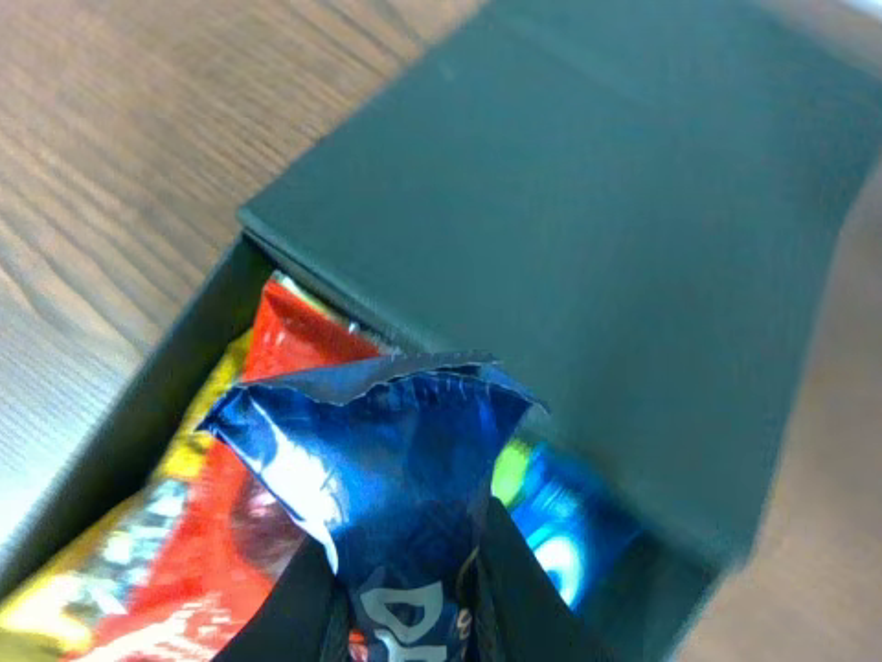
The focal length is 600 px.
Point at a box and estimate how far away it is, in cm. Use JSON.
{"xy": [568, 210], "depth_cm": 23.6}
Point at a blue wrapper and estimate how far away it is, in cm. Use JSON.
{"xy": [368, 438], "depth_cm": 7.1}
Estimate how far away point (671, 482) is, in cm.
19.1
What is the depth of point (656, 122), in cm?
28.2
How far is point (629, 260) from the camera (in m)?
0.230
